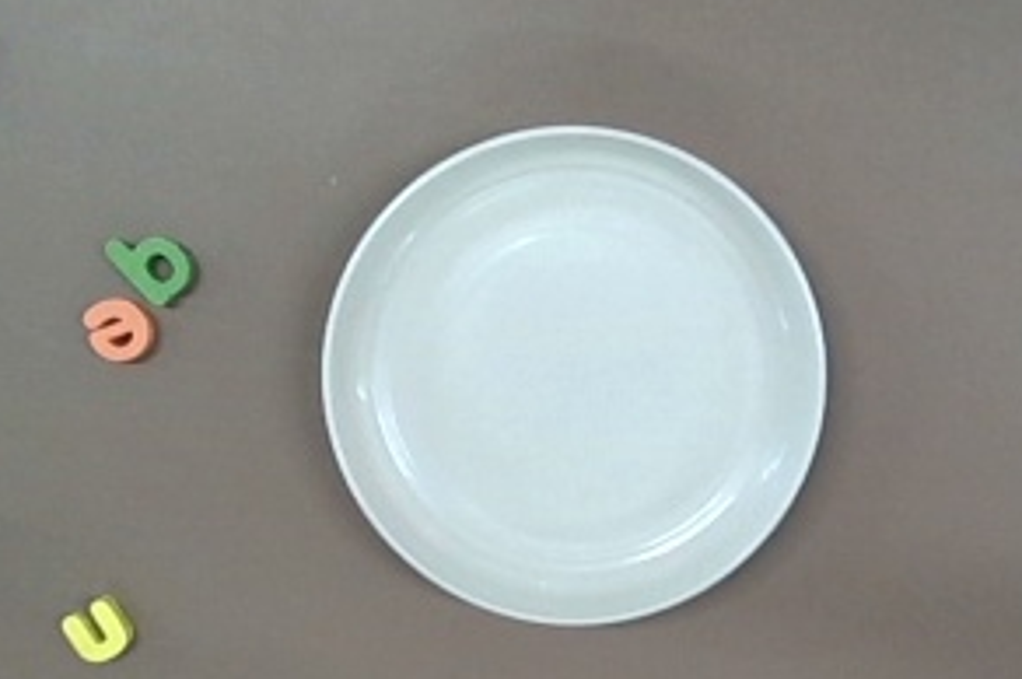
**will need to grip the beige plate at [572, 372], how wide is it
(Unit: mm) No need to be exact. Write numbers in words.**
Two hundred millimetres.

